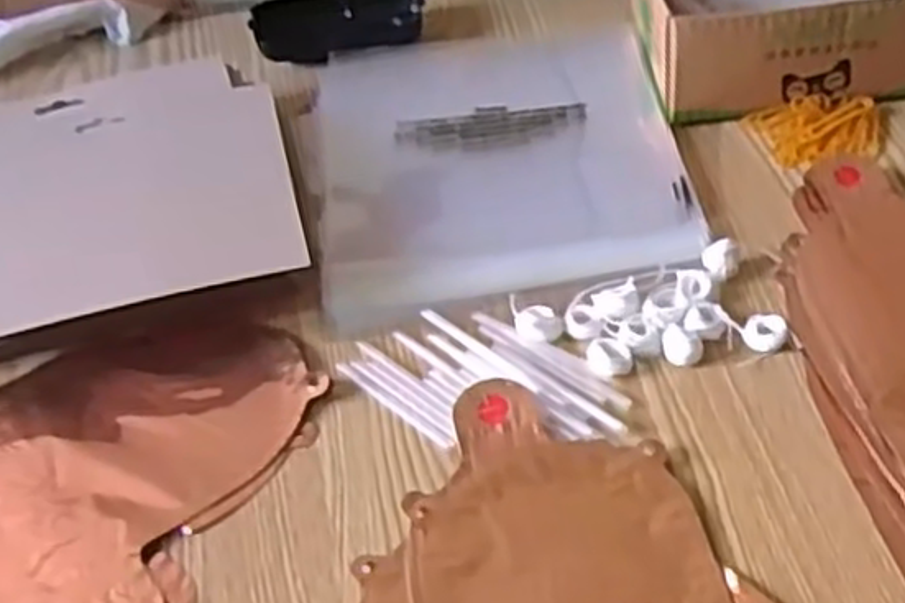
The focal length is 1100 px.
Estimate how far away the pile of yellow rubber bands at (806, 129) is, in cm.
63.2
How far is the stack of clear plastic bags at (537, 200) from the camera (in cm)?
64.1
